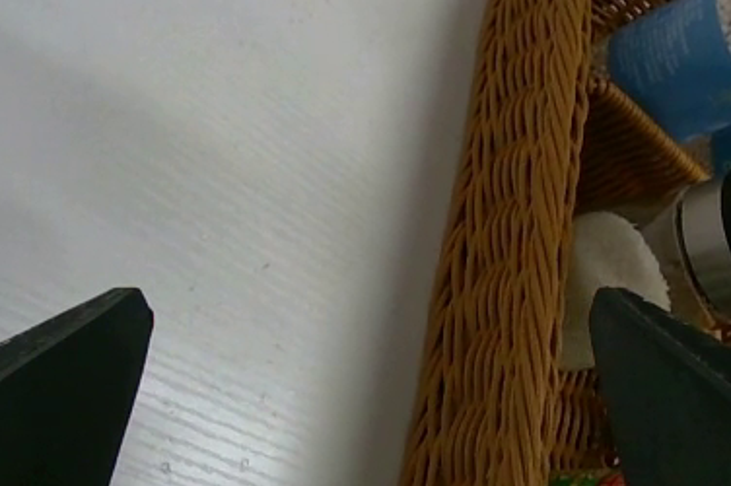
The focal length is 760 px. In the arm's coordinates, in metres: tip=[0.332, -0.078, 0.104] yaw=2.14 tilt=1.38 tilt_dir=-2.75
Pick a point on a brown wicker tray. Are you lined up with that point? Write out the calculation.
Brown wicker tray: pixel (562, 146)
Going straight down, the gripper lands at: (158, 382)
Error right in the image ≈ 0.106 m
Error up in the image ≈ 0.086 m
Image right, in the arm's axes = (cos(yaw), sin(yaw)) = (cos(2.14), sin(2.14)) = (-0.539, 0.842)
Image up, in the arm's axes = (-sin(yaw), cos(yaw)) = (-0.842, -0.539)
Move = error right · image right + error up · image up = 0.106 · (-0.539, 0.842) + 0.086 · (-0.842, -0.539) = (-0.130, 0.043) m
Goal = tip + move = (0.332, -0.078) + (-0.130, 0.043) = (0.202, -0.035) m
Distance to move = √((-0.130)² + 0.043²) = 0.137 m
Lined up (within 0.02 m)? 0.137 ≥ 0.02, so no
